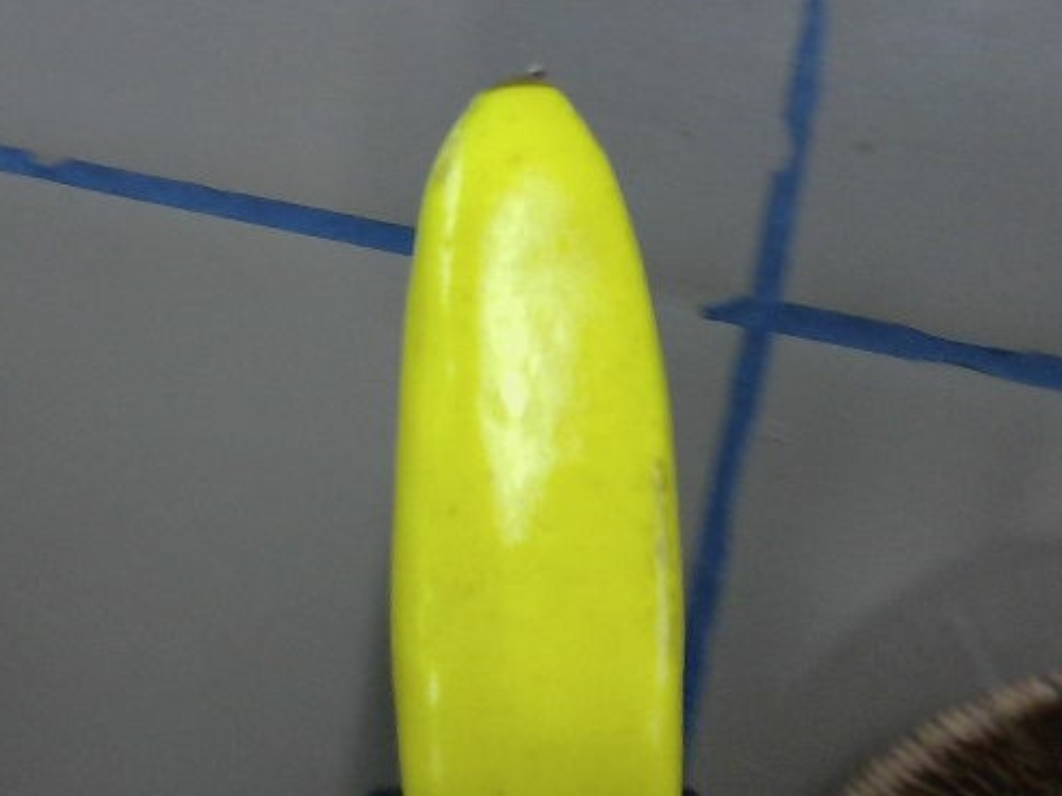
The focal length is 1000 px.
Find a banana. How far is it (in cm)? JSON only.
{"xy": [538, 508], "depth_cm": 13.7}
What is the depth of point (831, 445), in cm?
31.1
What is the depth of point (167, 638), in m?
0.359
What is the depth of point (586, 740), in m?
0.130
